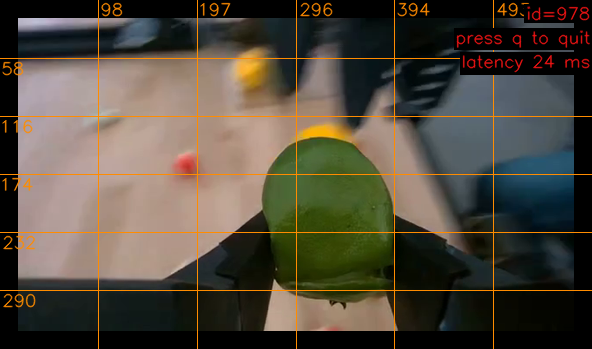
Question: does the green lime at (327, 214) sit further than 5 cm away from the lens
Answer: Yes.

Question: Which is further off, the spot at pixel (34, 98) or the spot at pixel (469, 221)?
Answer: The spot at pixel (34, 98).

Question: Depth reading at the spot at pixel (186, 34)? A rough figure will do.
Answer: About 51 cm.

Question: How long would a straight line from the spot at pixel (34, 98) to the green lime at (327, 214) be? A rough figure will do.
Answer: About 57 cm.

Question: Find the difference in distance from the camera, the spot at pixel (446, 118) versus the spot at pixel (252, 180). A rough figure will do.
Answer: About 118 cm.

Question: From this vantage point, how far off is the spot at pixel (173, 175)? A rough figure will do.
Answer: About 36 cm.

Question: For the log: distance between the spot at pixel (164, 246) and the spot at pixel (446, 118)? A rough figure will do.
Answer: About 162 cm.

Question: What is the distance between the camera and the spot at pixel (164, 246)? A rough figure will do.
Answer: About 30 cm.

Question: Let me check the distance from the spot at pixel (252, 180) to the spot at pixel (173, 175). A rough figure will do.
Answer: About 10 cm.

